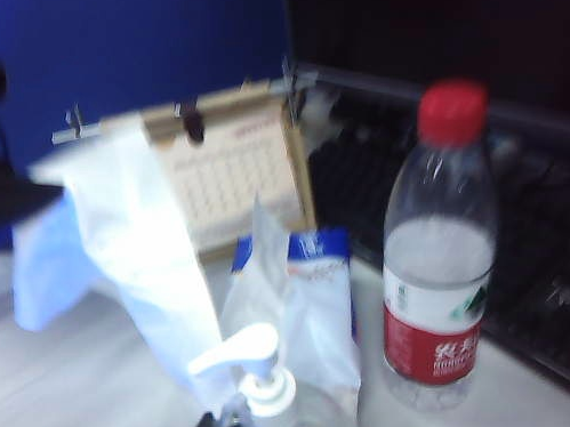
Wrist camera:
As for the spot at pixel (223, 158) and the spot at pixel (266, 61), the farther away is the spot at pixel (266, 61).
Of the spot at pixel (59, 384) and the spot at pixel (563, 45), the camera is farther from the spot at pixel (59, 384).
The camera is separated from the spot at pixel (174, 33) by 669 mm.
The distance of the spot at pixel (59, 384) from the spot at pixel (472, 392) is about 334 mm.
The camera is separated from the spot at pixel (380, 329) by 443 mm.
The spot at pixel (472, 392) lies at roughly 389 mm from the camera.
